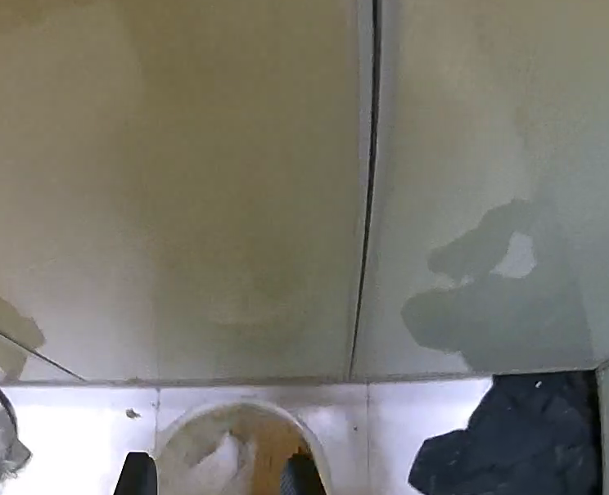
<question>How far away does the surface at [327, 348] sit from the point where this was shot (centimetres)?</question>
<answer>It's about 44.1 cm away.</answer>
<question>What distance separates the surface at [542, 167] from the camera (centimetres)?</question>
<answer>Looks like 19.8 cm.</answer>
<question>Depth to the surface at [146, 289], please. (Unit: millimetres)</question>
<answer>It's roughly 304 mm from the lens.</answer>
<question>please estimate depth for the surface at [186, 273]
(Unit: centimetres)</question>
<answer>I'd say 28.6 cm.</answer>
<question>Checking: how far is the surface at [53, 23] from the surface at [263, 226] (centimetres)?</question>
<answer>I get 13.9 cm.</answer>
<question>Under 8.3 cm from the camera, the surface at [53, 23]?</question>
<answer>No.</answer>
